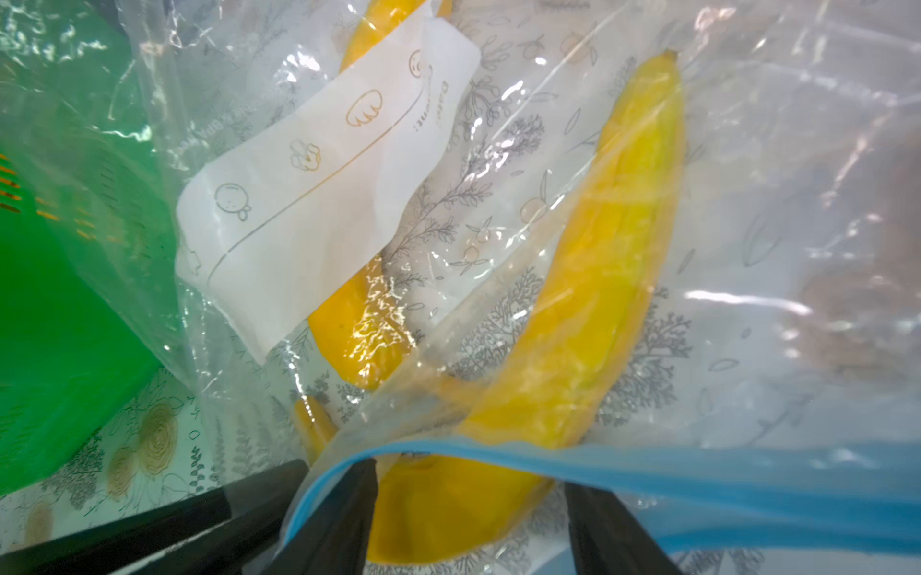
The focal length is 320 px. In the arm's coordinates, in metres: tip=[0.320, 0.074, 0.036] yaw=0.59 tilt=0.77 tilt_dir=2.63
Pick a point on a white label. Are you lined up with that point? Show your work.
White label: at (324, 198)
Where the gripper would land if lowered vertically: (496, 450)
Gap right in the image: about -0.055 m
Gap up in the image: about 0.087 m
Image right, in the arm's axes = (cos(yaw), sin(yaw)) = (cos(0.59), sin(0.59)) = (0.831, 0.556)
Image up, in the arm's axes = (-sin(yaw), cos(yaw)) = (-0.556, 0.831)
Move = gap right * image right + gap up * image up = -0.055 * (0.831, 0.556) + 0.087 * (-0.556, 0.831) = (-0.094, 0.042) m
Goal = tip + move = (0.320, 0.074) + (-0.094, 0.042) = (0.226, 0.116) m
Distance to move = sqrt((-0.094)^2 + 0.042^2) = 0.103 m
Lined up (within 0.02 m)? 0.103 >= 0.02, so no
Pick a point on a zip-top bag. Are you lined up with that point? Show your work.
Zip-top bag: at (488, 209)
Where the gripper would land if lowered vertically: (496, 450)
Gap right in the image: about -0.002 m
Gap up in the image: about 0.089 m
Image right, in the arm's axes = (cos(yaw), sin(yaw)) = (cos(0.59), sin(0.59)) = (0.831, 0.556)
Image up, in the arm's axes = (-sin(yaw), cos(yaw)) = (-0.556, 0.831)
Move = gap right * image right + gap up * image up = -0.002 * (0.831, 0.556) + 0.089 * (-0.556, 0.831) = (-0.051, 0.073) m
Goal = tip + move = (0.320, 0.074) + (-0.051, 0.073) = (0.269, 0.147) m
Distance to move = sqrt((-0.051)^2 + 0.073^2) = 0.089 m
Lined up (within 0.02 m)? 0.089 >= 0.02, so no
